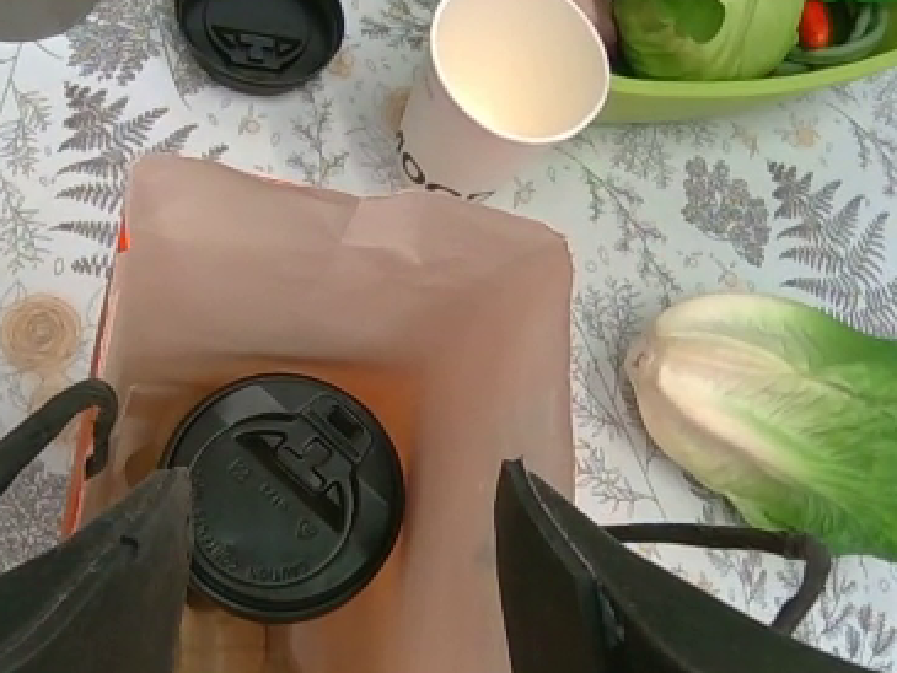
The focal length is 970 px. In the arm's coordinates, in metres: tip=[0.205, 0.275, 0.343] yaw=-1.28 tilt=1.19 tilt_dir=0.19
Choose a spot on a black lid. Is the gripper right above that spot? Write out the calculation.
Black lid: at (298, 490)
Where the gripper would land: (216, 587)
Gap right in the picture ≈ 0.027 m
Gap up in the picture ≈ 0.035 m
Picture right, in the arm's axes = (cos(yaw), sin(yaw)) = (cos(-1.28), sin(-1.28)) = (0.287, -0.958)
Picture up, in the arm's axes = (-sin(yaw), cos(yaw)) = (0.958, 0.287)
Move = gap right · picture right + gap up · picture up = 0.027 · (0.287, -0.958) + 0.035 · (0.958, 0.287) = (0.041, -0.016) m
Target = tip + move = (0.205, 0.275) + (0.041, -0.016) = (0.246, 0.259) m
Distance to move = √(0.041² + (-0.016)²) = 0.044 m
Lined up (within 0.02 m)? 0.044 ≥ 0.02, so no
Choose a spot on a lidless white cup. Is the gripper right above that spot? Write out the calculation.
Lidless white cup: at (512, 74)
Where the gripper would land: (216, 587)
Gap right in the picture ≈ 0.143 m
Gap up in the picture ≈ 0.261 m
Picture right, in the arm's axes = (cos(yaw), sin(yaw)) = (cos(-1.28), sin(-1.28)) = (0.287, -0.958)
Picture up, in the arm's axes = (-sin(yaw), cos(yaw)) = (0.958, 0.287)
Move = gap right · picture right + gap up · picture up = 0.143 · (0.287, -0.958) + 0.261 · (0.958, 0.287) = (0.291, -0.062) m
Target = tip + move = (0.205, 0.275) + (0.291, -0.062) = (0.496, 0.213) m
Distance to move = √(0.291² + (-0.062)²) = 0.298 m
Lined up (within 0.02 m)? 0.298 ≥ 0.02, so no
